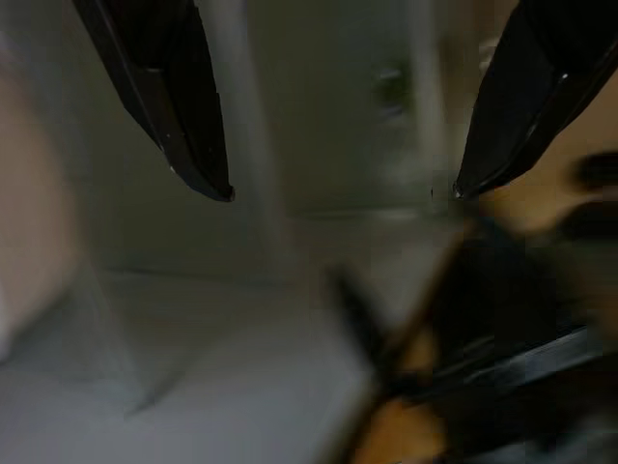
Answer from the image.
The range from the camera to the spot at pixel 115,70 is 6.8 cm.
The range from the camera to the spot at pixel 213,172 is 9.0 cm.
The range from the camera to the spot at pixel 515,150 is 8.1 cm.
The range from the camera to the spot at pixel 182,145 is 7.7 cm.
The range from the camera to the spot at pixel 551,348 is 11.1 cm.
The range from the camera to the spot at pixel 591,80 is 6.6 cm.
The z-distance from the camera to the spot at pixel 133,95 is 7.0 cm.
